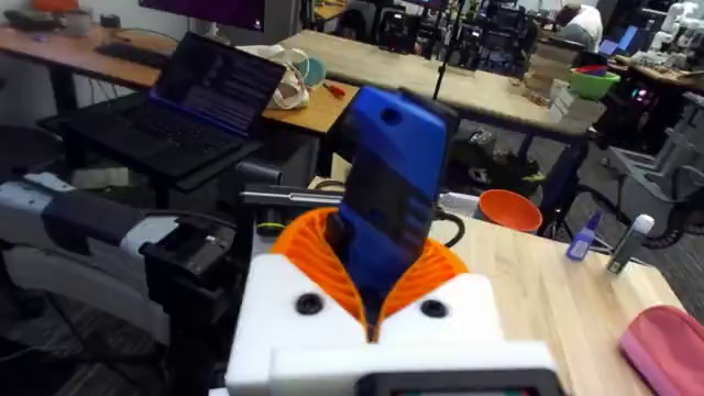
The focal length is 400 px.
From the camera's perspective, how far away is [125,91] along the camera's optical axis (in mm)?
2271

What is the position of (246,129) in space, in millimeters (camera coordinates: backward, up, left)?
(-945, 147, 258)

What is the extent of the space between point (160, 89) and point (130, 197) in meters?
1.33

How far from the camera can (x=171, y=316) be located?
1.223ft

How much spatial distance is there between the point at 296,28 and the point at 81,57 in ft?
5.58

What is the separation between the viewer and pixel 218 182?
1.58m

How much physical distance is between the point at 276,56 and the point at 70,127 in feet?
2.54

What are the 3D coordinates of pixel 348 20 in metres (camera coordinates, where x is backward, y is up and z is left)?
(-4.006, 1.709, 0.087)

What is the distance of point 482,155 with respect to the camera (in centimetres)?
267.2

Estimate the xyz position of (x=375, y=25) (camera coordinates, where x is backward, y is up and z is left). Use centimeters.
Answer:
(-352.0, 145.3, -16.4)

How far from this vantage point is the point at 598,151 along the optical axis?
409.0 centimetres

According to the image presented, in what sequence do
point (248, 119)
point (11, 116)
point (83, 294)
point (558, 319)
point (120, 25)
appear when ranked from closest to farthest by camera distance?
point (83, 294) → point (558, 319) → point (248, 119) → point (11, 116) → point (120, 25)

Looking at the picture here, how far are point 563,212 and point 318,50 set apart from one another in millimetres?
1707

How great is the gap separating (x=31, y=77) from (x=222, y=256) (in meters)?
2.16

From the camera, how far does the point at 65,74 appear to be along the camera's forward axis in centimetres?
203.2

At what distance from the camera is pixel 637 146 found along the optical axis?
13.376 feet

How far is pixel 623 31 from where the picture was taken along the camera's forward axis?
4650mm

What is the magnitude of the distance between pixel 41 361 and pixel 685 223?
2.51m

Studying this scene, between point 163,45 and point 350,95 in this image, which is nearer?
point 350,95

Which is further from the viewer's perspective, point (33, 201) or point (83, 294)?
point (83, 294)

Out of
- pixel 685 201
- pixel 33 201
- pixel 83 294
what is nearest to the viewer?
pixel 33 201

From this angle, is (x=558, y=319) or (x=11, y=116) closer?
(x=558, y=319)

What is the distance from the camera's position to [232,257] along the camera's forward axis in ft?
1.14
